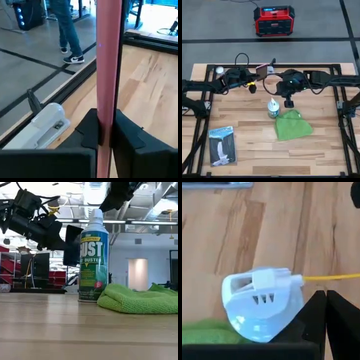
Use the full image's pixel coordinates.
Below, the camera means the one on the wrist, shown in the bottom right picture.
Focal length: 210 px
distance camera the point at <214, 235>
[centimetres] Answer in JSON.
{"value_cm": 38.7}
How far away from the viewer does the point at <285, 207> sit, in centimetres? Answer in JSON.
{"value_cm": 40.5}
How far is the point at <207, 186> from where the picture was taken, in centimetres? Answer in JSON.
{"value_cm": 42.2}
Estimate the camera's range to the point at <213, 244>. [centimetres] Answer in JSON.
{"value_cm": 38.0}
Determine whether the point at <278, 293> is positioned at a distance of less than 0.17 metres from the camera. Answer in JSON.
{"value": true}
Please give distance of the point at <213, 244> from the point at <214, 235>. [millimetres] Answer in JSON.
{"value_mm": 19}
